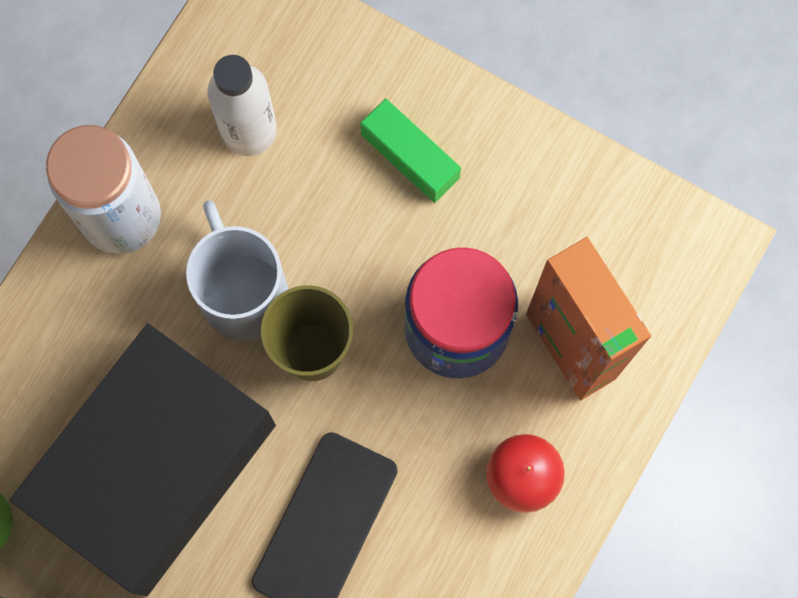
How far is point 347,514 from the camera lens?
1.286m

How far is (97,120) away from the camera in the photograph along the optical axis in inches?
91.56

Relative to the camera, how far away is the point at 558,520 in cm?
129.4

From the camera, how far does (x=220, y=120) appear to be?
1.285 metres

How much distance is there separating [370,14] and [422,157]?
0.508 feet

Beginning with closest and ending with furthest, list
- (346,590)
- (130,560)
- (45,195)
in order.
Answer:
1. (130,560)
2. (346,590)
3. (45,195)

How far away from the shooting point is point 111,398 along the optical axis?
4.035ft

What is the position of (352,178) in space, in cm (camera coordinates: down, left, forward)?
(-10.5, 4.1, 135.7)

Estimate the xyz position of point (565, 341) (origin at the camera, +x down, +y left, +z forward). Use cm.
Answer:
(3.4, -13.2, 123.8)

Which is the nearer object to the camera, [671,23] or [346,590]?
[346,590]

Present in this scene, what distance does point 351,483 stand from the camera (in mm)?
1292

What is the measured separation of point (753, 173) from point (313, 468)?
1219 millimetres

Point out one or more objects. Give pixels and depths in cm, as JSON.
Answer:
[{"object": "jar", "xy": [103, 188], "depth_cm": 119.7}, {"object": "cup", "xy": [307, 331], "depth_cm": 132.4}]

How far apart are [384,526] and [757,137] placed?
1.239 meters

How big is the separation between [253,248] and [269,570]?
0.869ft

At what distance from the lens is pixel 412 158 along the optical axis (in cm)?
132.4

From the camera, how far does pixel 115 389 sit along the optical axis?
1.231 m

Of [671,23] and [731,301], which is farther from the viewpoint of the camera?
[671,23]
